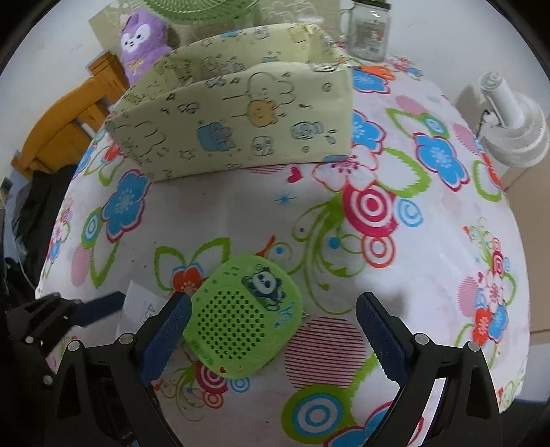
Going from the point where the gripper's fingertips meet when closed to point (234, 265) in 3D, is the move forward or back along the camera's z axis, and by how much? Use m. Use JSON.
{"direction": "forward", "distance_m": 0.022}

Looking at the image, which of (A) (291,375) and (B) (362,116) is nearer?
(A) (291,375)

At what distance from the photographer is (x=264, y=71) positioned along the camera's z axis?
0.098 metres

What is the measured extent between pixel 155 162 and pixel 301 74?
14.8 centimetres

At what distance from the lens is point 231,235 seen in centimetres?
16.9

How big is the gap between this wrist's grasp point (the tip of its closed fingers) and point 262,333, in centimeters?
3.1

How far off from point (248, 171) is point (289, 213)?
0.194 feet

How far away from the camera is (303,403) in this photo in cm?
11.6

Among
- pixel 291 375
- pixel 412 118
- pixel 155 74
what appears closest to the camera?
pixel 291 375

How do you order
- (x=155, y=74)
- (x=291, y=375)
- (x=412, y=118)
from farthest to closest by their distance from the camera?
(x=412, y=118), (x=155, y=74), (x=291, y=375)

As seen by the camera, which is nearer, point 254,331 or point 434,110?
point 254,331

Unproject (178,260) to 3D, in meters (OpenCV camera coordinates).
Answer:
(-0.081, 0.021, 0.167)

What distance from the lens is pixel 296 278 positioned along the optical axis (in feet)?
0.495

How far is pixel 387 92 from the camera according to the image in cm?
22.4

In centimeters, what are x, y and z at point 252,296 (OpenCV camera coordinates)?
(-1.5, 4.2, 14.1)

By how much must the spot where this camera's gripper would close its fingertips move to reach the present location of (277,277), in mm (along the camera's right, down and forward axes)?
(2, -7, 15)

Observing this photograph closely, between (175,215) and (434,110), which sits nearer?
(175,215)

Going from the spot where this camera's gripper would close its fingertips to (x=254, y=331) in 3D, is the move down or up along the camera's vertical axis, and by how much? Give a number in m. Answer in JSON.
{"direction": "down", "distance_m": 0.028}

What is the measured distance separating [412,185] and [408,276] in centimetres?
8.8

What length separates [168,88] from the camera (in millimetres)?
187

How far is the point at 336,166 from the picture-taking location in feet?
0.600

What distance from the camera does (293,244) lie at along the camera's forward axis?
0.160 meters

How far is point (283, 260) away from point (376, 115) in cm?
20.9

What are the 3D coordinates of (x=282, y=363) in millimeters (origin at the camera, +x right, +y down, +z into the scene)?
(6, 90, 129)

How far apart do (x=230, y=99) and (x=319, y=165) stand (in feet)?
0.335

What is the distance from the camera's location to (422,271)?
5.43 inches
